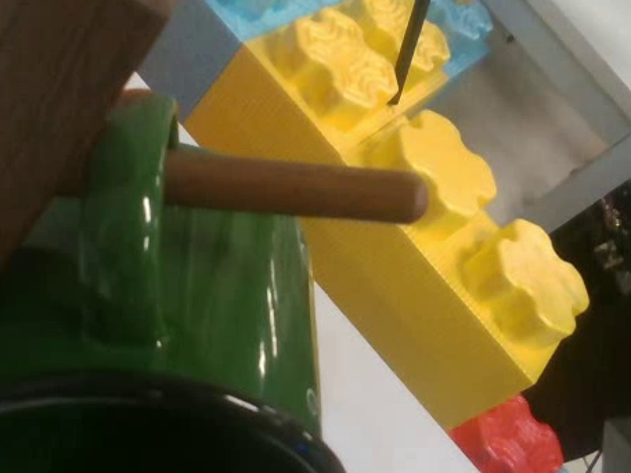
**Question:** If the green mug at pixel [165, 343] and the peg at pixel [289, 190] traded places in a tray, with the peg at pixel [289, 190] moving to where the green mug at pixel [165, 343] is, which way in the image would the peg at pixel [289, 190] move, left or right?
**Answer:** left

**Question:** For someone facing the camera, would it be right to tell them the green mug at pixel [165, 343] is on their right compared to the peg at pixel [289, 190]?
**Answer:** yes

